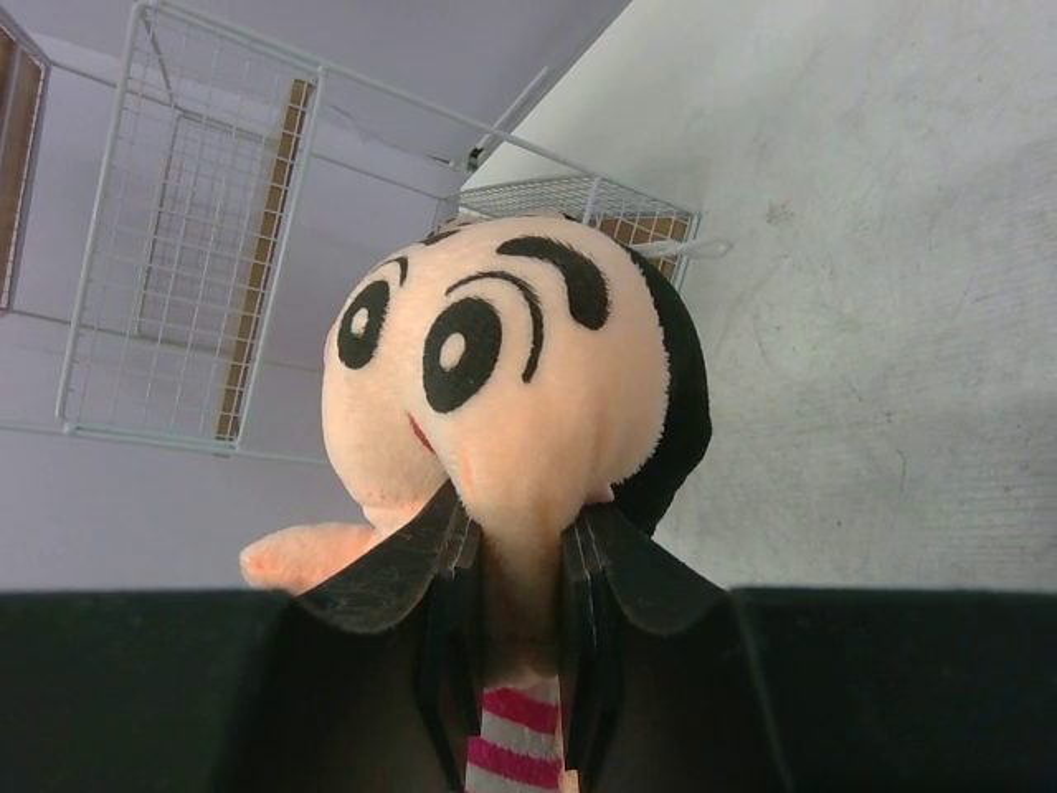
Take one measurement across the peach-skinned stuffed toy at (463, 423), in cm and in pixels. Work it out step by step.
Physical size ≈ 7.9 cm
Endpoints: (326, 364), (665, 510)
Size in the image = √((665 - 326)² + (510 - 364)²) = 369 px
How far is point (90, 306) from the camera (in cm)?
62.0
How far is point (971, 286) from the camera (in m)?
0.262
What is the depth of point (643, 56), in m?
0.505
